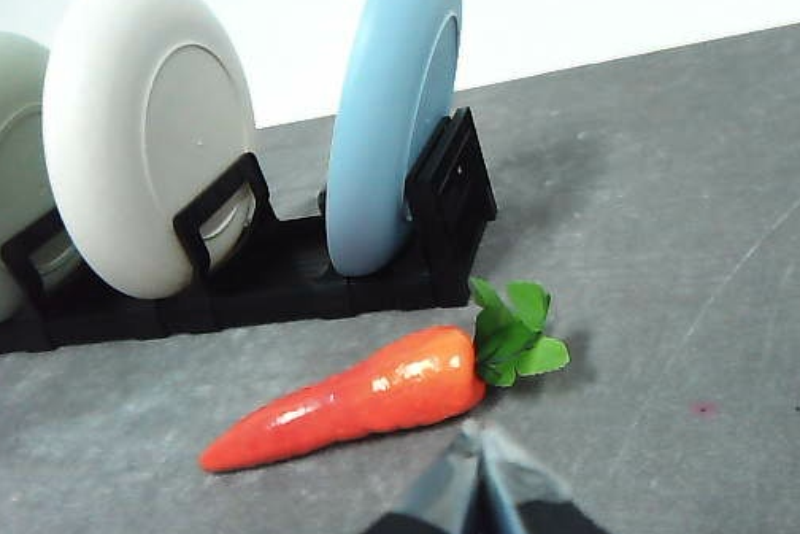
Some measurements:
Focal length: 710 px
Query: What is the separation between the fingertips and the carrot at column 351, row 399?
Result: Something like 19.7 cm.
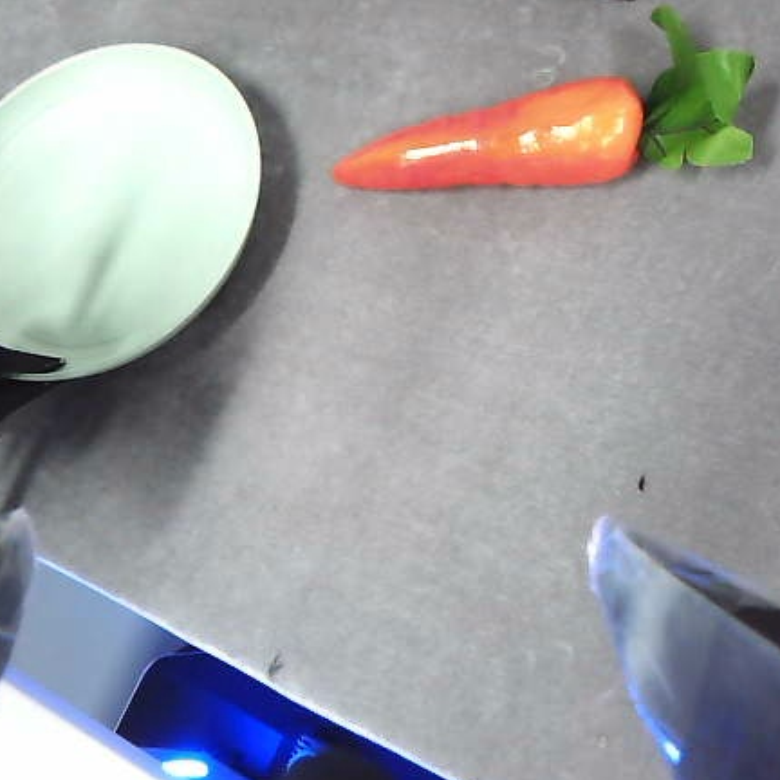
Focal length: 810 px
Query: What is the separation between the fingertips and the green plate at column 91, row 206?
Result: Something like 36.1 cm.
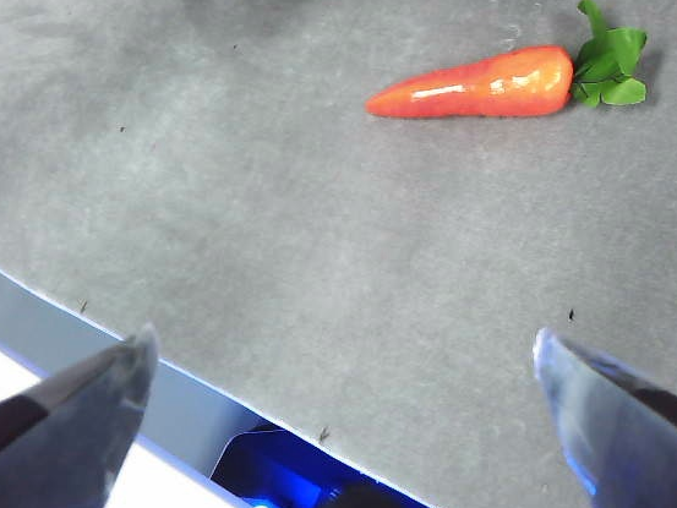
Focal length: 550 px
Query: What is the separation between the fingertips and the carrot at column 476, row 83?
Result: Something like 27.0 cm.
